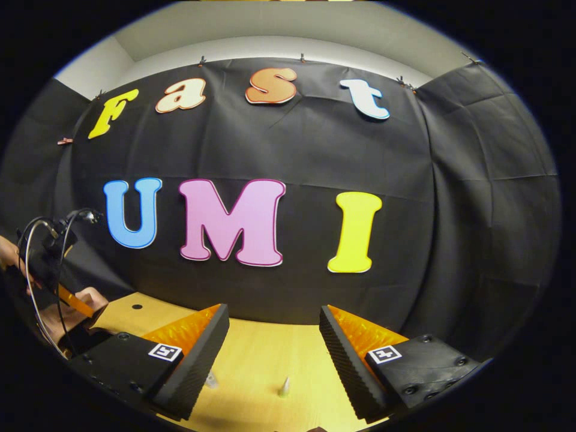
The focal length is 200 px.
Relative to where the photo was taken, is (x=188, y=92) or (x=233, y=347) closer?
(x=233, y=347)

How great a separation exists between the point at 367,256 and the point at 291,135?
566mm

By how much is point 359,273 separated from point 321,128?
2.057 ft

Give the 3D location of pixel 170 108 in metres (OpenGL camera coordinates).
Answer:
(-0.526, 0.570, -0.629)

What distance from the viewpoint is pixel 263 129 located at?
0.653m

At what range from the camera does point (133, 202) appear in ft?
1.958

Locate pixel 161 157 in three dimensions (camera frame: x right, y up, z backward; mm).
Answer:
(-499, 271, -618)

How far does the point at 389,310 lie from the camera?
64.6cm

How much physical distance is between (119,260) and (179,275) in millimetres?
365

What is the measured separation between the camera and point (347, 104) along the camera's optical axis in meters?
0.668

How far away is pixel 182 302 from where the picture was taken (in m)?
0.666

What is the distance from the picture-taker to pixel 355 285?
2.108ft

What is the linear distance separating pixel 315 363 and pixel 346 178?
71.9 cm

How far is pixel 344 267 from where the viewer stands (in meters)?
0.640

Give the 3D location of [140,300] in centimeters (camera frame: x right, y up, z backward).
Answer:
(-69.3, -45.4, -63.2)

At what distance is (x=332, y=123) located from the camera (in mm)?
660

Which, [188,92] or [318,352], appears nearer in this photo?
[318,352]

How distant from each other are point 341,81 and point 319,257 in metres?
0.895

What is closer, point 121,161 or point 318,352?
point 318,352

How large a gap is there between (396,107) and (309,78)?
438mm

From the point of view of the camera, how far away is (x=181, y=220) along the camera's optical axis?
2.045 ft
